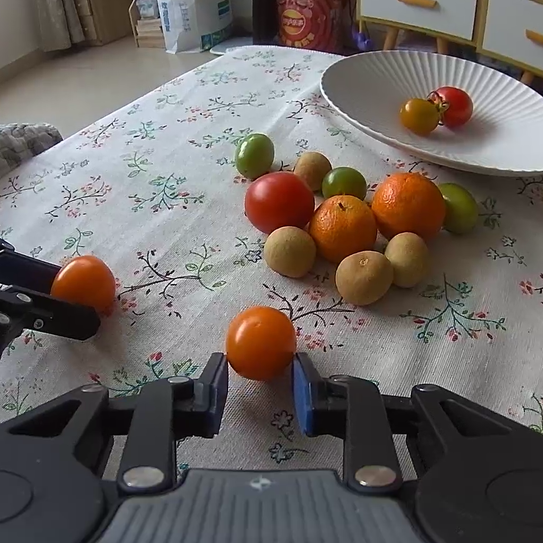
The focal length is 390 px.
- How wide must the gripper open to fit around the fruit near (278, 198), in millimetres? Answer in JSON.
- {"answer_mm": 38}
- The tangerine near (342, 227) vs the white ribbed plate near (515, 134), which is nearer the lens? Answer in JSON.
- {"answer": "tangerine"}
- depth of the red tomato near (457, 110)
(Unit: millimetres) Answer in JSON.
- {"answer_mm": 267}
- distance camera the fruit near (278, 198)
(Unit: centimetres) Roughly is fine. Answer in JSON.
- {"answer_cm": 20}
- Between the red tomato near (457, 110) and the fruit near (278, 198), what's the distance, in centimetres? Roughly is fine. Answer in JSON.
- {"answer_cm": 18}
